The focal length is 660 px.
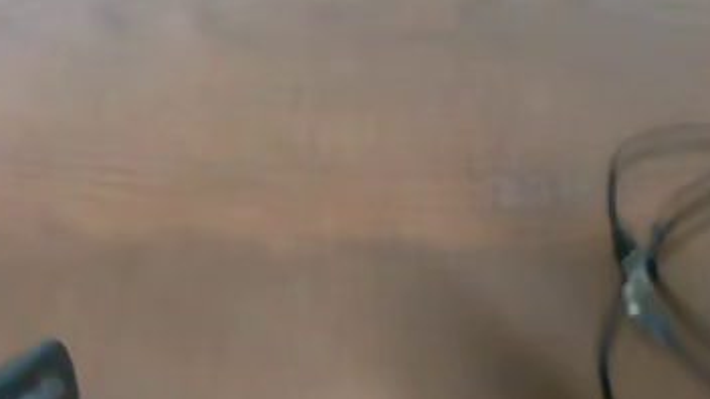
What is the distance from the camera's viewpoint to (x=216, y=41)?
564mm

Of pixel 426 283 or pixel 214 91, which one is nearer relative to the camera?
pixel 426 283

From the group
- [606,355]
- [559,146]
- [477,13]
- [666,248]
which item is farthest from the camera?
[477,13]

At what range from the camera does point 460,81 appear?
500 mm

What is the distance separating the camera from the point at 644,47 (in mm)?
506

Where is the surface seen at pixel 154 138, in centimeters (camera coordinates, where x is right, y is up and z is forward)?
(-14.9, 4.7, 49.4)

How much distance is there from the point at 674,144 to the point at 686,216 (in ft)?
0.208

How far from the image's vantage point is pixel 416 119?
47.9 centimetres

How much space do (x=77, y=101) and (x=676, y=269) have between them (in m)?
0.454

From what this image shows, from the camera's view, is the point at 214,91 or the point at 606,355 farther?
the point at 214,91

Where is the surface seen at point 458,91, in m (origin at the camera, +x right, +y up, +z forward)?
(0.080, 0.083, 0.494)

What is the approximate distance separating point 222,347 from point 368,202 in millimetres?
129

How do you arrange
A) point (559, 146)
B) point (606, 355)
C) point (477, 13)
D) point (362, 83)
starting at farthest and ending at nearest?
point (477, 13) > point (362, 83) > point (559, 146) > point (606, 355)

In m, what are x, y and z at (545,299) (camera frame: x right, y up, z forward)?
(0.110, -0.057, 0.377)

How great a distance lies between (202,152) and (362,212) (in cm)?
13.2

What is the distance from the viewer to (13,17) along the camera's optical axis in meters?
0.616

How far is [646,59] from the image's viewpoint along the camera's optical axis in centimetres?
49.7

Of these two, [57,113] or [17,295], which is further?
[57,113]

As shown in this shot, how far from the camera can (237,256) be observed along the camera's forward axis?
418 millimetres

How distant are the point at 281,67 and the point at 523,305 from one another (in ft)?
0.911

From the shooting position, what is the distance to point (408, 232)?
417 millimetres

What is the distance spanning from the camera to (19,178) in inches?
18.98

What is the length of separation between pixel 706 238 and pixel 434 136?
0.189 meters
